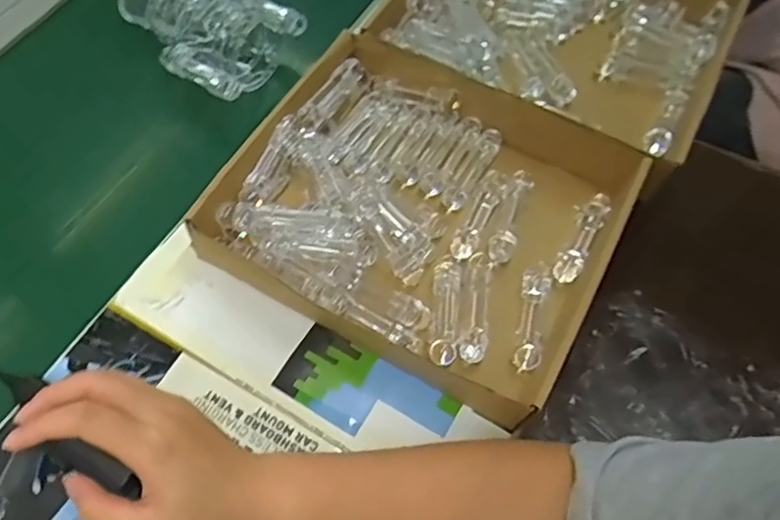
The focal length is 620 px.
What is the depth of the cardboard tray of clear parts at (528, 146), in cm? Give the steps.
Edges: (246, 139), (580, 327)
Actual span ≈ 34.1 cm
Span in pixels = √((580 − 246)² + (327 − 139)²) = 383 px
Depth = focal length × actual span ÷ span in pixels = 620 × 34.1 ÷ 383 = 55.2 cm
